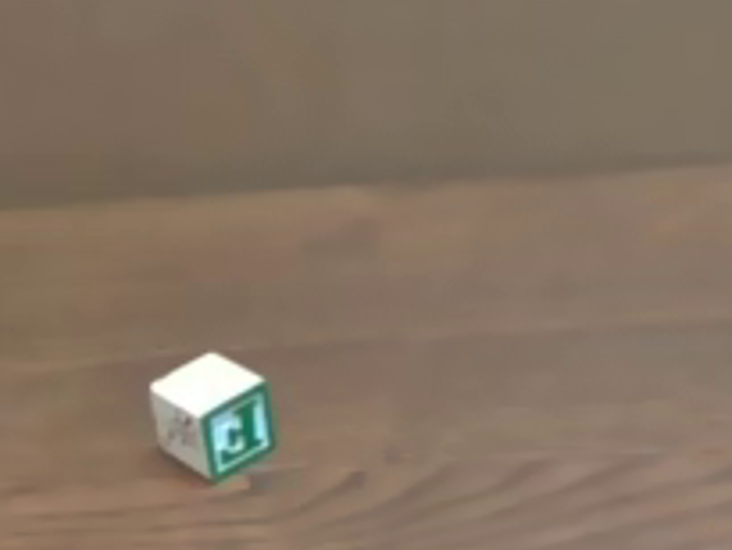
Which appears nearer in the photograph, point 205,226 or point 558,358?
point 558,358

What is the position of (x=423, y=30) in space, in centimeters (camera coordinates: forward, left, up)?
(60.2, -3.0, 12.5)

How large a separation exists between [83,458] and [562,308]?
20.1 centimetres

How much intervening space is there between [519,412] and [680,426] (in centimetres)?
5.8

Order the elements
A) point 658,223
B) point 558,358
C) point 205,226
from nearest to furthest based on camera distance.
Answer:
point 558,358 → point 658,223 → point 205,226

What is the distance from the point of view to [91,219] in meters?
0.621

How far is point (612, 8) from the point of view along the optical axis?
22.99 inches

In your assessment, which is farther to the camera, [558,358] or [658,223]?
[658,223]

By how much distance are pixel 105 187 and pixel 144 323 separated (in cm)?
17.4

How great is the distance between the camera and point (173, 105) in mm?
638

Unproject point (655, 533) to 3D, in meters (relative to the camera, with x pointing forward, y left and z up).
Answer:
(0.354, -0.090, -0.081)

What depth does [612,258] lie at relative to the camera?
0.520 meters

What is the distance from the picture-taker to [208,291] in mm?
535

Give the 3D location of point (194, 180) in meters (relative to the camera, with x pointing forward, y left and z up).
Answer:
(0.656, 0.095, 0.052)

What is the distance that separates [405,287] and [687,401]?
146 millimetres

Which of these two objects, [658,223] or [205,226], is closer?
[658,223]

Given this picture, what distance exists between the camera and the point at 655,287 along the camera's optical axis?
1.614 feet

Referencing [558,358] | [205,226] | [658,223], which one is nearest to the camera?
[558,358]

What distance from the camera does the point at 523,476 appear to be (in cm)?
38.7

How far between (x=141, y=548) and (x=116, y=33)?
0.334 meters

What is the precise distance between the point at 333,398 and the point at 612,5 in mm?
266

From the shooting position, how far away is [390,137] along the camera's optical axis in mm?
630

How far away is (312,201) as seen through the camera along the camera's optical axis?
611mm
